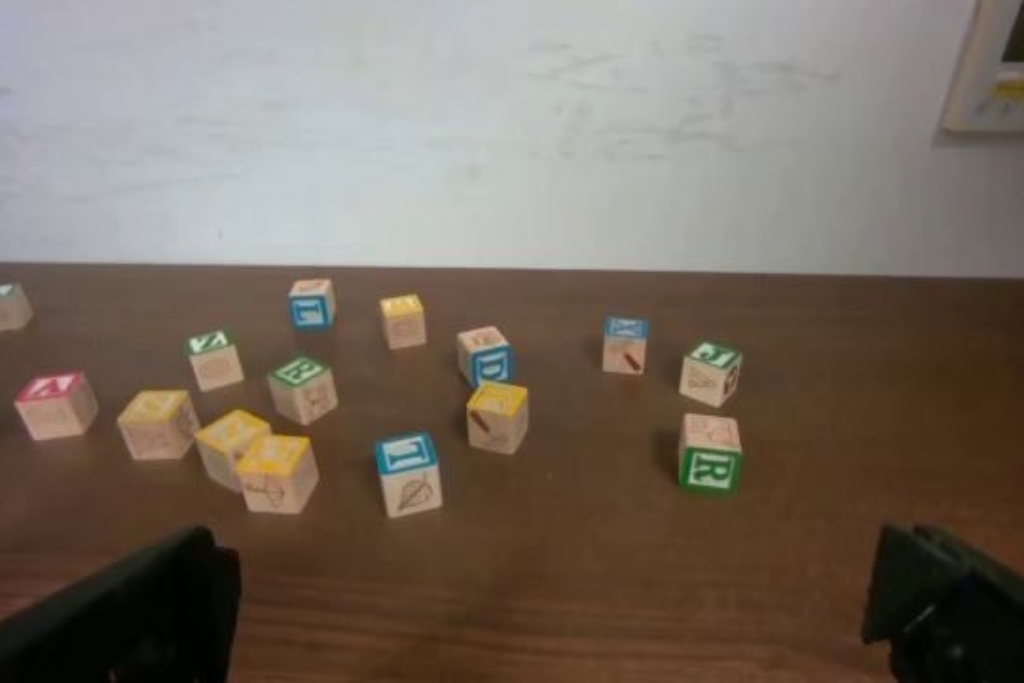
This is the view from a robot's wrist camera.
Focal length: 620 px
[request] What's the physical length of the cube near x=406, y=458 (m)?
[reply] That's around 0.040 metres.
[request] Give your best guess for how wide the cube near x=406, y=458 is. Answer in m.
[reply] I'd put it at 0.028 metres.
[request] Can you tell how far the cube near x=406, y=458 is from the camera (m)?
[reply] It's roughly 0.330 metres from the lens.
